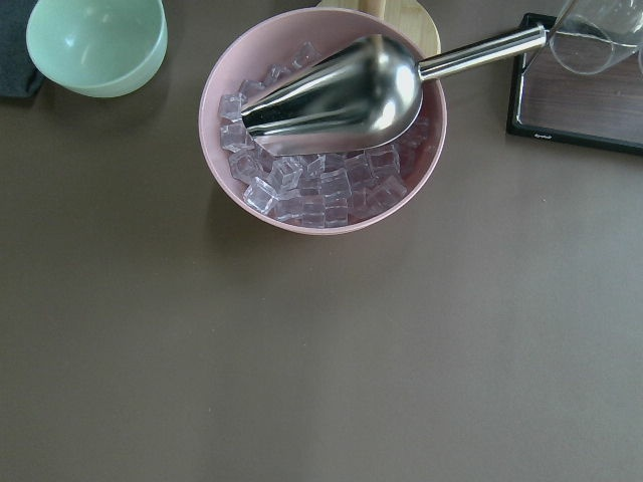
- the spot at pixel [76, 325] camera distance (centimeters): 43.4
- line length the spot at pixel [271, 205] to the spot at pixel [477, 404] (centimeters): 24.9
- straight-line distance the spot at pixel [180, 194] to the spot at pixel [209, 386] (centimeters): 18.6
